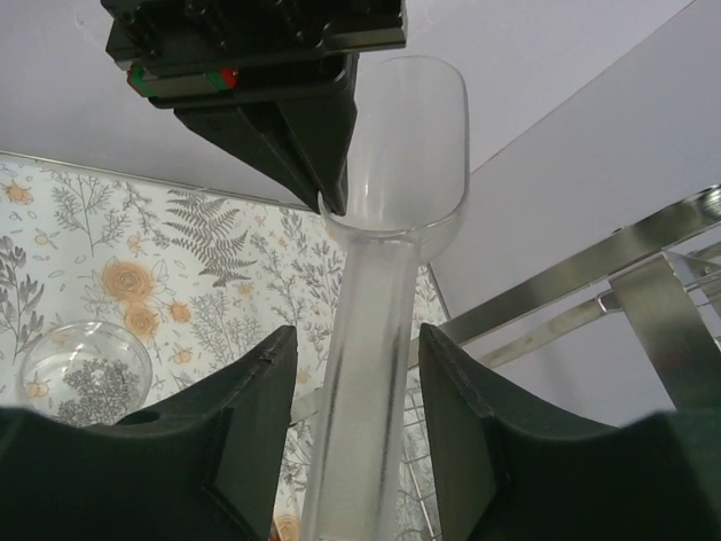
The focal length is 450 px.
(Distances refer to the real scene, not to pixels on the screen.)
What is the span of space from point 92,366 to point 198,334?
0.099 metres

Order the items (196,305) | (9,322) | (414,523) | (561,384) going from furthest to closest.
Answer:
1. (561,384)
2. (414,523)
3. (196,305)
4. (9,322)

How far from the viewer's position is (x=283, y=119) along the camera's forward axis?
0.143 meters

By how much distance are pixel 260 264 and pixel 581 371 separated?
46.2 cm

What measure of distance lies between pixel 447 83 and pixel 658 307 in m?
0.156

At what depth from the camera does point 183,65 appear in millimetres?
115

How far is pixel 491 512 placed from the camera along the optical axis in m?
0.066

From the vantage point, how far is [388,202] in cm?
19.1

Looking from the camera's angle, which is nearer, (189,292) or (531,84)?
(189,292)

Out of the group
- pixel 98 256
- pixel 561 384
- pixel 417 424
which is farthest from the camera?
pixel 561 384

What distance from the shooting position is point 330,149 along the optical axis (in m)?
0.144

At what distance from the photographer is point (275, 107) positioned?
13.9 cm

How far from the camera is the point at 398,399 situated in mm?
130

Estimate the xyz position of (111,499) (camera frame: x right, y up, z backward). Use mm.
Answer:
(-27, -25, -48)

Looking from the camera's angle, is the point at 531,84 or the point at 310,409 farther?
the point at 531,84

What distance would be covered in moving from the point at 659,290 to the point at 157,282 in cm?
41.3

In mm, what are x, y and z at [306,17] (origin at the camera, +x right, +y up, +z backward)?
(-13, 60, -108)

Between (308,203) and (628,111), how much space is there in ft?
1.851

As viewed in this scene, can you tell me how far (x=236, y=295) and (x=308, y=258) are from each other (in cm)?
12.8

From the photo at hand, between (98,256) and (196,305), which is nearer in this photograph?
(98,256)

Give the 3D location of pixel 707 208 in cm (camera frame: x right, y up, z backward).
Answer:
(17.5, 3.1, -22.4)

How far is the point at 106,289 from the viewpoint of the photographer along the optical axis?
0.407 metres

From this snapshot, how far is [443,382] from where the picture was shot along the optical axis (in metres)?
0.104
